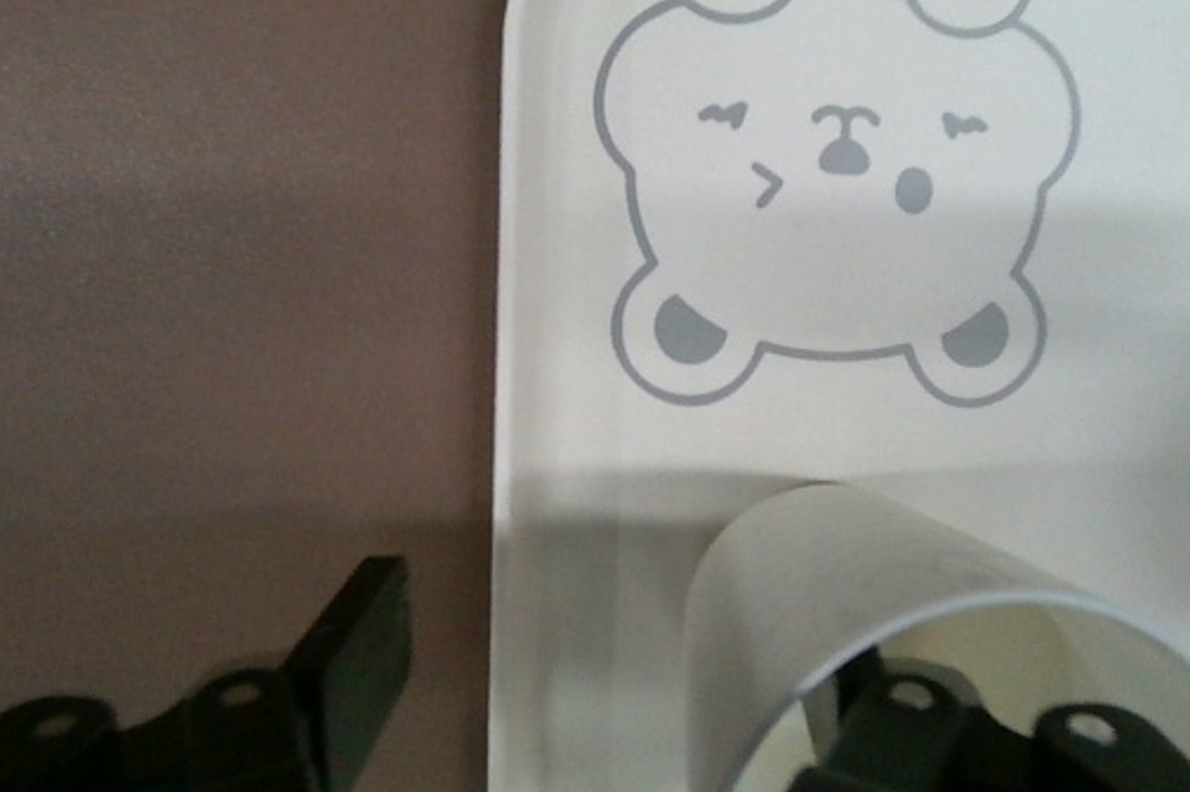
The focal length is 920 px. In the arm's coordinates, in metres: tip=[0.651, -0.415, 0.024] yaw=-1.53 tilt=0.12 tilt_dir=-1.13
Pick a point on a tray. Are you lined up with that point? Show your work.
Tray: at (976, 208)
Going straight down, the gripper lands at: (594, 578)
Gap right in the image ≈ 0.083 m
Gap up in the image ≈ 0.076 m
Image right, in the arm's axes = (cos(yaw), sin(yaw)) = (cos(-1.53), sin(-1.53)) = (0.041, -0.999)
Image up, in the arm's axes = (-sin(yaw), cos(yaw)) = (0.999, 0.041)
Move = gap right × image right + gap up × image up = 0.083 × (0.041, -0.999) + 0.076 × (0.999, 0.041) = (0.079, -0.080) m
Target = tip + move = (0.651, -0.415) + (0.079, -0.080) = (0.730, -0.495) m
Length of the move = √(0.079² + (-0.080)²) = 0.112 m
Lined up (within 0.02 m)? 0.112 ≥ 0.02, so no
